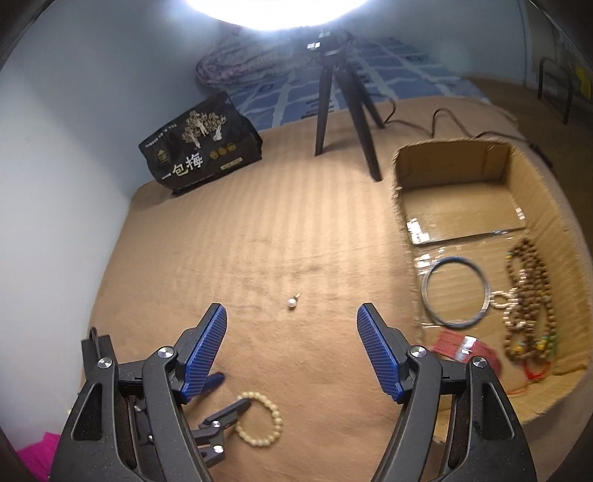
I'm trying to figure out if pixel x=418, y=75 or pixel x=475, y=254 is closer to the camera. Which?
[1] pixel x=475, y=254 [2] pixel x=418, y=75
[1] pixel x=475, y=254
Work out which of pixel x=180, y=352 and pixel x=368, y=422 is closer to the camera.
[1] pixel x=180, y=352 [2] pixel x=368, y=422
[1] pixel x=180, y=352
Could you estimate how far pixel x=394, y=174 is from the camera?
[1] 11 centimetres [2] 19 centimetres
[2] 19 centimetres
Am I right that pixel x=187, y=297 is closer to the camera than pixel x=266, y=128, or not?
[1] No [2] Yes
[2] Yes
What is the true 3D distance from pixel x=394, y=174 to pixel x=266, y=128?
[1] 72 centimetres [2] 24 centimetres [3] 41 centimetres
[3] 41 centimetres
